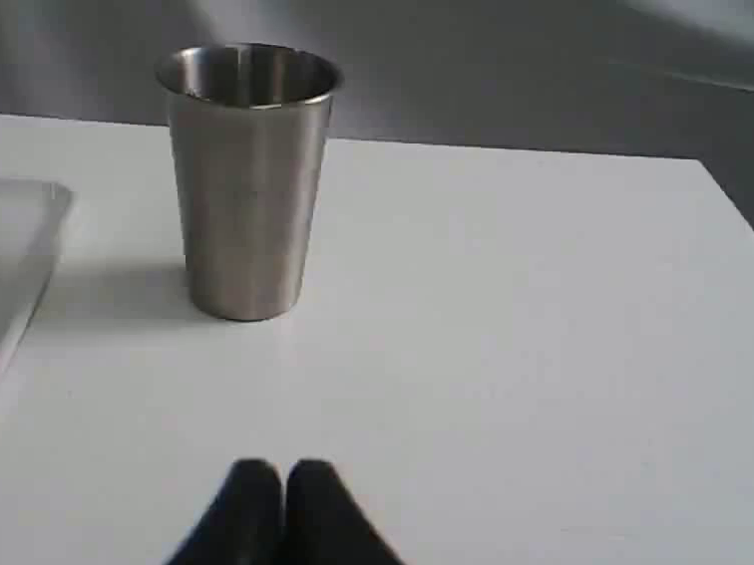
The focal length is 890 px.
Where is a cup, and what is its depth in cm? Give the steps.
Pixel: (245, 188)
Opposite edges: (243, 43), (285, 312)
Apparent span = sqrt((285 - 243)^2 + (312 - 43)^2) = 272 px
Actual span: about 13.8 cm
Distance from the camera = focal length * actual span / apparent span = 890 * 13.8 / 272 = 45.2 cm
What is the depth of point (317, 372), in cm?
43.6
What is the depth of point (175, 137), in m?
0.42
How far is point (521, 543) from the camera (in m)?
0.35
